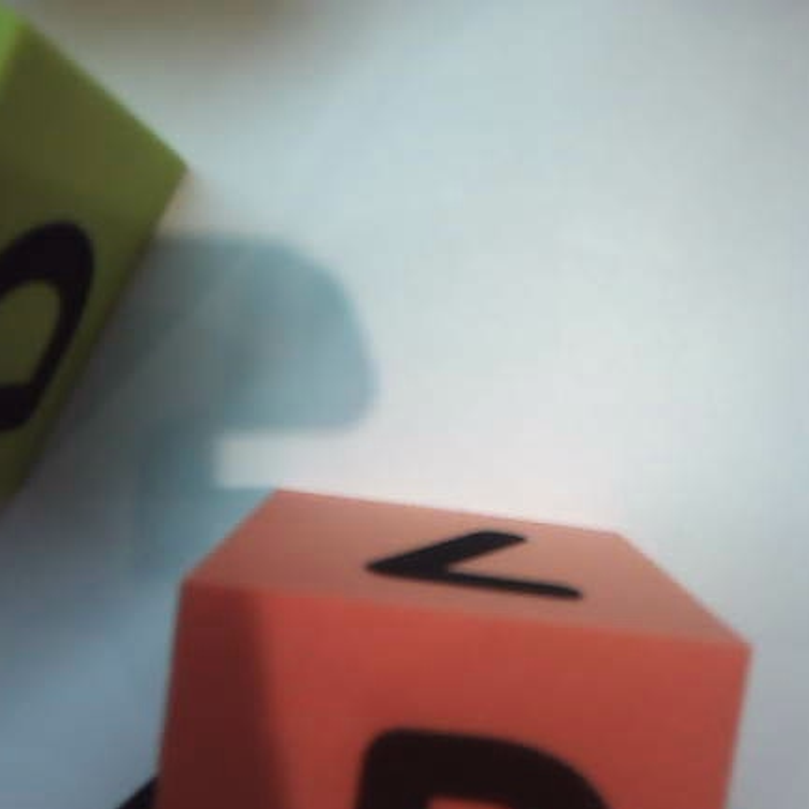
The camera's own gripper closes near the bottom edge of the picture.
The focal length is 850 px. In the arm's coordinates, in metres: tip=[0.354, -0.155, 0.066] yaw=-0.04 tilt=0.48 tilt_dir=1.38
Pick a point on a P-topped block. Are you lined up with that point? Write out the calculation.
P-topped block: pixel (428, 701)
Spot straight below the gripper: (426, 790)
Error right in the image: about 0.000 m
Error up in the image: about 0.018 m
Image right, in the arm's axes = (cos(yaw), sin(yaw)) = (cos(-0.04), sin(-0.04)) = (0.999, -0.040)
Image up, in the arm's axes = (-sin(yaw), cos(yaw)) = (0.040, 0.999)
Move = error right * image right + error up * image up = 0.000 * (0.999, -0.040) + 0.018 * (0.040, 0.999) = (0.001, 0.018) m
Target = tip + move = (0.354, -0.155) + (0.001, 0.018) = (0.355, -0.137) m
Length of the move = sqrt(0.001^2 + 0.018^2) = 0.018 m
Lined up (within 0.02 m)? 0.018 < 0.02, so yes
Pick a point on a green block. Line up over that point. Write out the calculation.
Green block: pixel (34, 185)
Spot straight below the gripper: (426, 790)
Error right in the image: about -0.035 m
Error up in the image: about 0.062 m
Image right, in the arm's axes = (cos(yaw), sin(yaw)) = (cos(-0.04), sin(-0.04)) = (0.999, -0.040)
Image up, in the arm's axes = (-sin(yaw), cos(yaw)) = (0.040, 0.999)
Move = error right * image right + error up * image up = -0.035 * (0.999, -0.040) + 0.062 * (0.040, 0.999) = (-0.032, 0.063) m
Target = tip + move = (0.354, -0.155) + (-0.032, 0.063) = (0.322, -0.092) m
Length of the move = sqrt((-0.032)^2 + 0.063^2) = 0.071 m
Lined up before moving (within 0.02 m)? 0.071 >= 0.02, so no
